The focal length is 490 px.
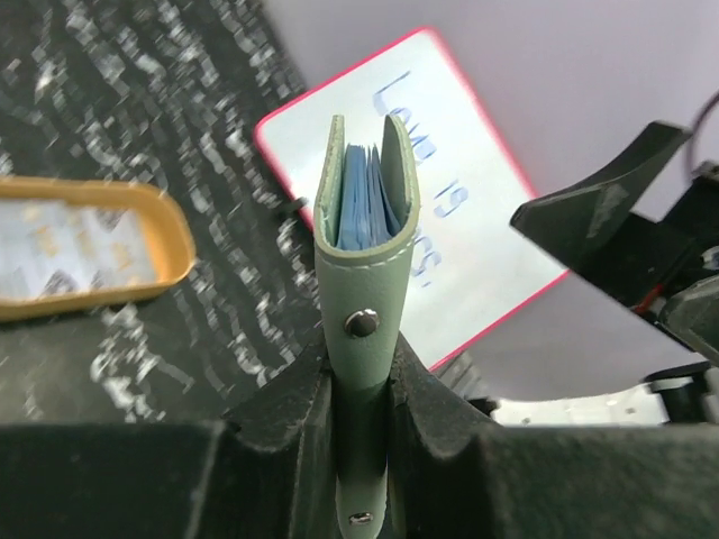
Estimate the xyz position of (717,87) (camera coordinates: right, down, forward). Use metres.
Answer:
(0.450, -0.230, 0.596)

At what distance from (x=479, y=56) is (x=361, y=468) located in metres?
0.750

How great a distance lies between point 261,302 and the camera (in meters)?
0.575

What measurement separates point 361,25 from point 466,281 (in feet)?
1.577

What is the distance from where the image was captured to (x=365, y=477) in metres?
0.118

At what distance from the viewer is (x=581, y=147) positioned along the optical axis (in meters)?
0.694

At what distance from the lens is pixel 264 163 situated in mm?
686

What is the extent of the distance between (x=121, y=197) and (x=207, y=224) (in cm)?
11.4

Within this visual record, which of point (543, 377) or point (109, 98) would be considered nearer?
point (109, 98)

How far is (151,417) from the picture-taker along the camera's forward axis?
424mm

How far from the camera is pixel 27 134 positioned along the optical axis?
1.468 feet

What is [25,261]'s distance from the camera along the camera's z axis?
37.8 centimetres

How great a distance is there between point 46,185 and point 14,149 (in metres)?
0.070

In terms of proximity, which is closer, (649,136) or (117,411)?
(649,136)

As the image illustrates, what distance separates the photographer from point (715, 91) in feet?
1.960

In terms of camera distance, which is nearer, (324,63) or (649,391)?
(649,391)

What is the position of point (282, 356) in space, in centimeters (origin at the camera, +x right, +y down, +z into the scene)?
(-8.9, 10.1, 56.6)

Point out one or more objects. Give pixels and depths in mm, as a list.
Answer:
- tan oval tray (60,307): 382 mm
- credit cards (48,248): 394 mm
